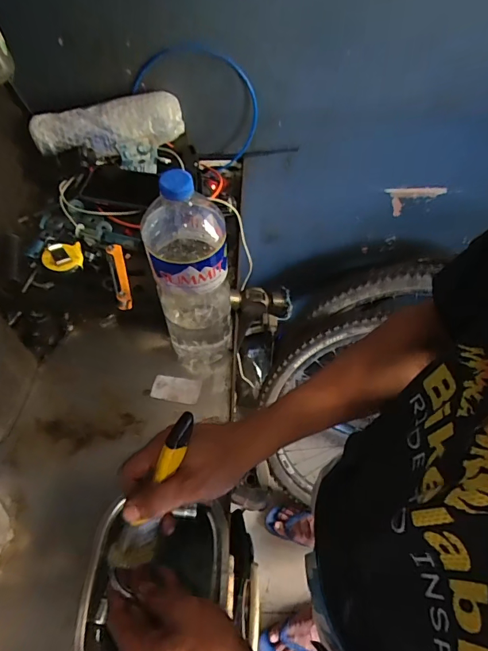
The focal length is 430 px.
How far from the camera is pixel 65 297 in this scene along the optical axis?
65.7 centimetres

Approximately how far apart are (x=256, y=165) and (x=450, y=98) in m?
0.371

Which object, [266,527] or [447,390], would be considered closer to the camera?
[447,390]

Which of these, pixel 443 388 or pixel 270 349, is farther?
pixel 270 349

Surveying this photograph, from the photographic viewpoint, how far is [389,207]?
974 millimetres

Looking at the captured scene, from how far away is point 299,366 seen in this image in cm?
109.2

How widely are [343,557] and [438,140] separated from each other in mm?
799

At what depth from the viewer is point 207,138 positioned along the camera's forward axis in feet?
3.036

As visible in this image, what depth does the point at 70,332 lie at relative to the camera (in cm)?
66.3

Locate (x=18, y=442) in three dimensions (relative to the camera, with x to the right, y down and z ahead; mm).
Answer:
(-303, 158, 571)

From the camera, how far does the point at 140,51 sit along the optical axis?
2.382 feet

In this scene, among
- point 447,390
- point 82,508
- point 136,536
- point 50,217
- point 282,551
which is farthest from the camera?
point 282,551

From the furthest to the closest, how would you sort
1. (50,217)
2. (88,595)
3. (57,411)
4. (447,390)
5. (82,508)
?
(50,217)
(57,411)
(82,508)
(88,595)
(447,390)

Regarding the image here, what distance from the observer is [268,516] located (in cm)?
127.7

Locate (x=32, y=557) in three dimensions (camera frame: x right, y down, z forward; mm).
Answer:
(-254, 278, 510)

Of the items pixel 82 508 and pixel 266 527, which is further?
pixel 266 527

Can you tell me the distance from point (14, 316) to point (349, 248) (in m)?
0.791

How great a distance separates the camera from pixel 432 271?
0.977 metres

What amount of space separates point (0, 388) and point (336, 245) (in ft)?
2.724

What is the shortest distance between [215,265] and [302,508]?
3.449 ft

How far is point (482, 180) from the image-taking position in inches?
36.10

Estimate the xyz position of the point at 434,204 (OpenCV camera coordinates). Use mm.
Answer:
(433, -275, 964)

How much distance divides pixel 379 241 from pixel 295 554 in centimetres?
91.1
